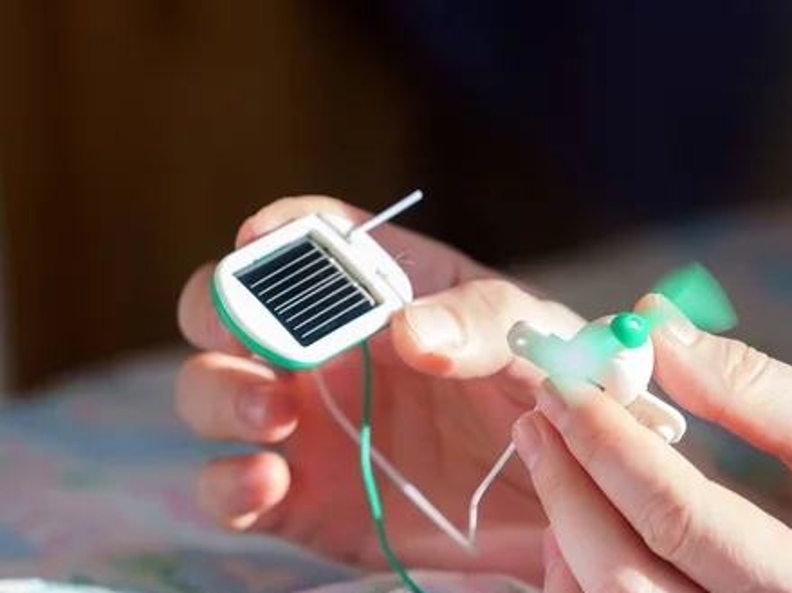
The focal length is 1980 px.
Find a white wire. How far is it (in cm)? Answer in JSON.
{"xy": [412, 487], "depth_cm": 49.3}
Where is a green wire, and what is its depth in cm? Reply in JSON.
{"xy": [383, 534], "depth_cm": 46.8}
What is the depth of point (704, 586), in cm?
38.5
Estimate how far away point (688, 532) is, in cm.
37.7
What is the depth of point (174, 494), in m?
0.54
